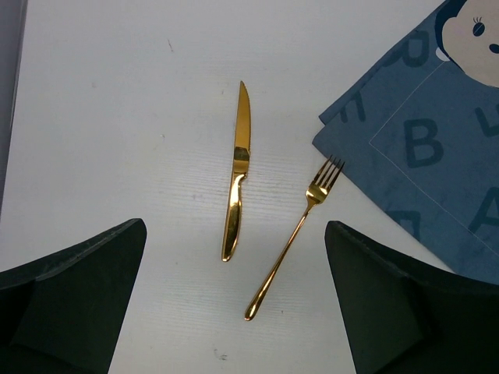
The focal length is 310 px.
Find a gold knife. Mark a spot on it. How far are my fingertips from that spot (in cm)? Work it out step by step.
Where the fingertips would meet: pixel (234, 226), depth ≈ 14.9 cm
Gold knife: pixel (243, 121), depth ≈ 36.7 cm
Forward = object depth - fingertip depth = 36.7 - 14.9 = 21.8 cm
Right of the fingertips ≈ 0.2 cm
Down from the fingertips ≈ -10.2 cm
Distance = √(forward² + right² + down²) = √(21.8² + 0.2² + (-10.2)²) = 24.1 cm
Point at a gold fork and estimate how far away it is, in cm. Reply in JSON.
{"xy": [320, 188], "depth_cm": 35.8}
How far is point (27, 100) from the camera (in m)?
0.38
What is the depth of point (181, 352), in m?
0.35
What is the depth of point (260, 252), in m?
0.36
